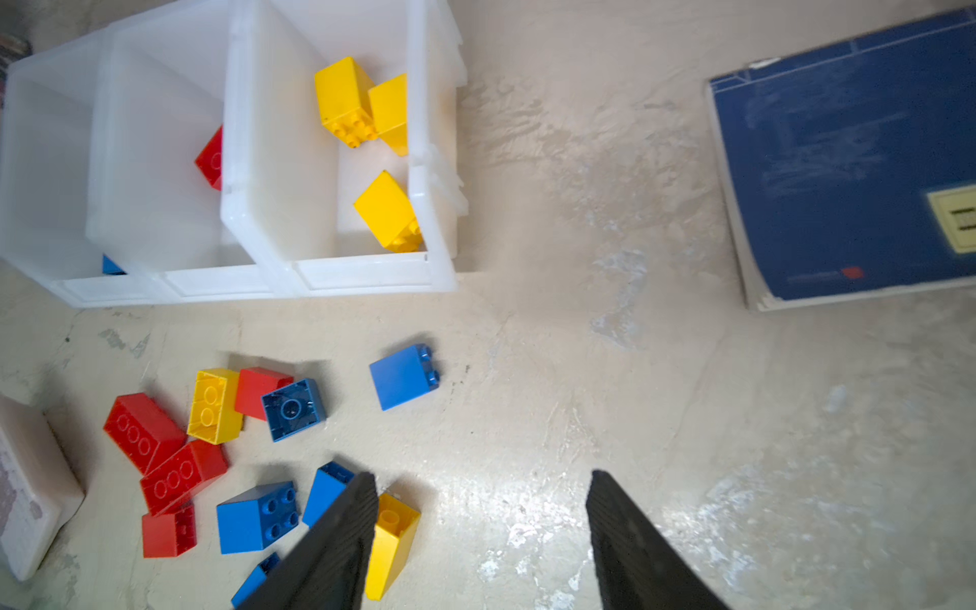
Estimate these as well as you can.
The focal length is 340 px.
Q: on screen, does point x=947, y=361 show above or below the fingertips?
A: above
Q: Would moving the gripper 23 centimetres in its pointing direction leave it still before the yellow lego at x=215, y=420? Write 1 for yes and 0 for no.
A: 0
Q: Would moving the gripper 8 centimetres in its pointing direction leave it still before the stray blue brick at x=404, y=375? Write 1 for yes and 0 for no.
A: 1
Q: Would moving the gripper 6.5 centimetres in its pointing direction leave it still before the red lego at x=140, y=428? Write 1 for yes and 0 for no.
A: 1
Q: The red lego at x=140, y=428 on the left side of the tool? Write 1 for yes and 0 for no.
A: 1
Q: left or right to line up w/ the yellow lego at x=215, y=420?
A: left
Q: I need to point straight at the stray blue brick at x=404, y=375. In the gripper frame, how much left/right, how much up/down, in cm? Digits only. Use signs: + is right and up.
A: [-5.0, -6.0]
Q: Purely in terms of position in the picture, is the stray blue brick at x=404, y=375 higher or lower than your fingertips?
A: higher
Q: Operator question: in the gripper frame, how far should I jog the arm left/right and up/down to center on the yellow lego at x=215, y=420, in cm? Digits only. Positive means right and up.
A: [-20.7, -11.2]
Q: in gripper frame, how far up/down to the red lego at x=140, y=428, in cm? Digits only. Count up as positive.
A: -13.3
